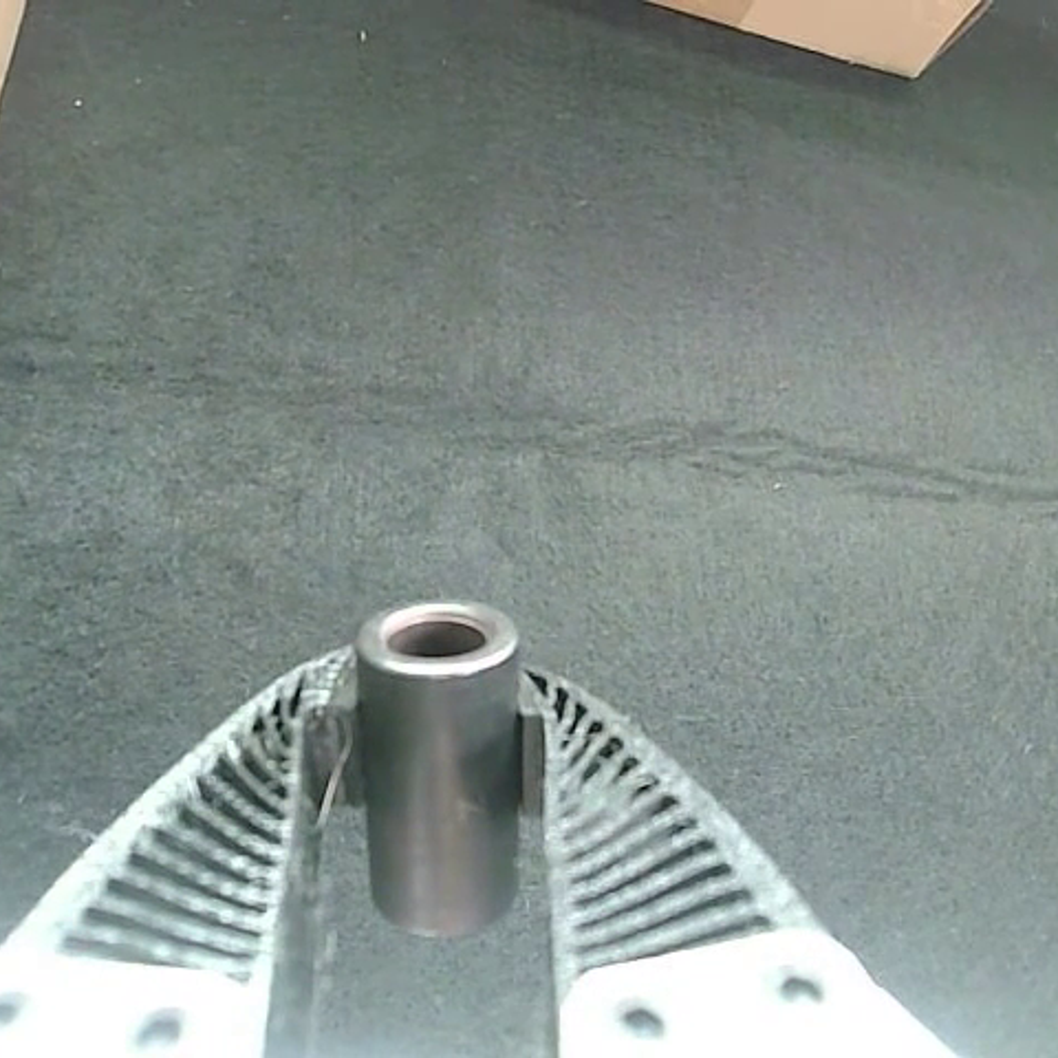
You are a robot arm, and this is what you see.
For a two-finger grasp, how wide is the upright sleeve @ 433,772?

19 mm

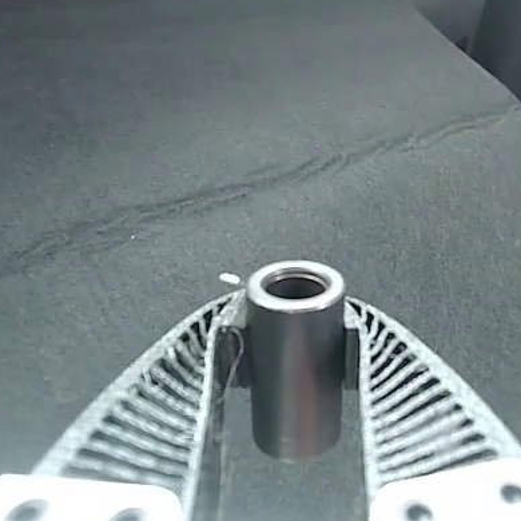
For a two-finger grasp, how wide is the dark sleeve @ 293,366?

20 mm

